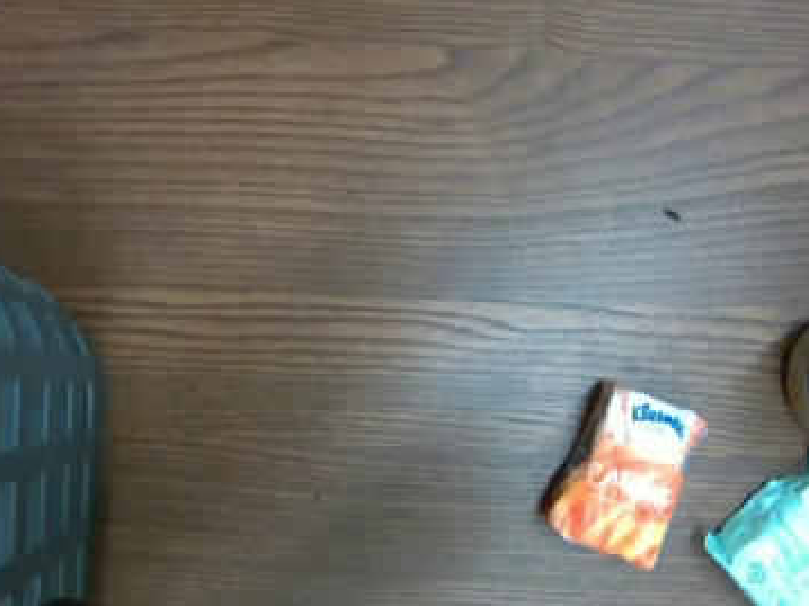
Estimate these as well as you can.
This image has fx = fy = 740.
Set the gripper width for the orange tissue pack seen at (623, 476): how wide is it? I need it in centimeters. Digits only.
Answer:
4.9
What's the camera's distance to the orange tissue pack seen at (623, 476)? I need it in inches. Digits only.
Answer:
12.8
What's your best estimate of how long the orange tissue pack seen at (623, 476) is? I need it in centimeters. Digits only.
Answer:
7.2
